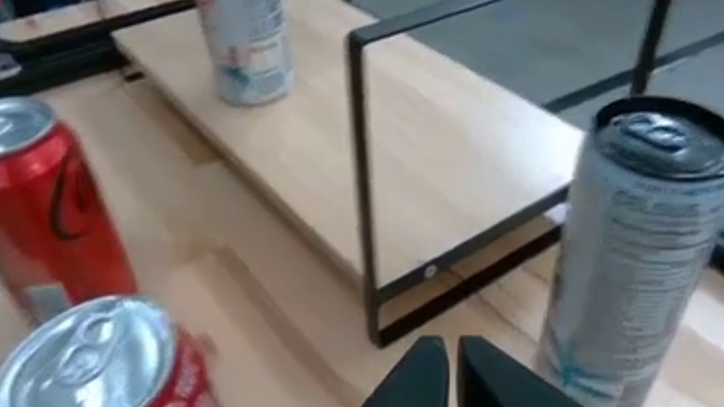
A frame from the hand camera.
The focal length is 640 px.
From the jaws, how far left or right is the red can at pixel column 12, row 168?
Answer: left 0.188 m
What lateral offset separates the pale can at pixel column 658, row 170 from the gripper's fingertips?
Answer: right 0.075 m
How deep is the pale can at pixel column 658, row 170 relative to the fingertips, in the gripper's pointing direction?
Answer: 0.113 m
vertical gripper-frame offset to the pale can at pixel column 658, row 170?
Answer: up 0.010 m
